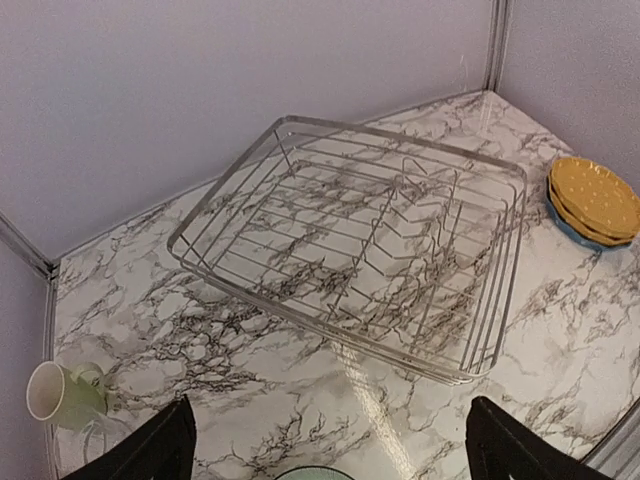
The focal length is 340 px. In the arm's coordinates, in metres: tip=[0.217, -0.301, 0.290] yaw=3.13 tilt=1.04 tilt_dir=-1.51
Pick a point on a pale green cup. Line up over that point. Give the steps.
Pale green cup: pixel (63, 400)
Where the gripper would land: (362, 443)
Gap right in the picture: about -0.349 m
Gap up in the picture: about 0.007 m
Picture right, in the arm's axes = (cos(yaw), sin(yaw)) = (cos(3.13), sin(3.13)) = (-1.000, 0.012)
Picture up, in the arm's axes = (-sin(yaw), cos(yaw)) = (-0.012, -1.000)
Move = gap right * picture right + gap up * picture up = -0.349 * (-1.000, 0.012) + 0.007 * (-0.012, -1.000) = (0.349, -0.011) m
Goal = tip + move = (0.217, -0.301) + (0.349, -0.011) = (0.566, -0.312) m
Length of the move = sqrt(0.349^2 + (-0.011)^2) = 0.349 m
Lined up before the move (within 0.02 m)? 0.349 >= 0.02, so no
